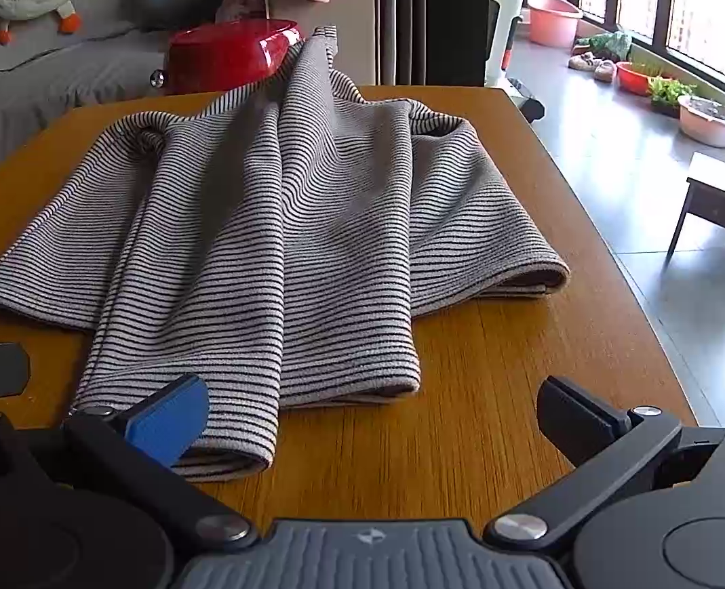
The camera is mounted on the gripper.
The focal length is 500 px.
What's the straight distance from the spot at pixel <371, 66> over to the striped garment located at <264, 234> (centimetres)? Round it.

Somewhere around 90cm.

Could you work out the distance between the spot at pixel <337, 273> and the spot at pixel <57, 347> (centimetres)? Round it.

Straight line: 15cm.

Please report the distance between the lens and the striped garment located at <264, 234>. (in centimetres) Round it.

Estimated at 24cm.

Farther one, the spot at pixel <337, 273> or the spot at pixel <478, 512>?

The spot at pixel <337, 273> is further.

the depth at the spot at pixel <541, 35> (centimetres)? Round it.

312cm, roughly.

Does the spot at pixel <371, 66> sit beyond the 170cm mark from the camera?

No.

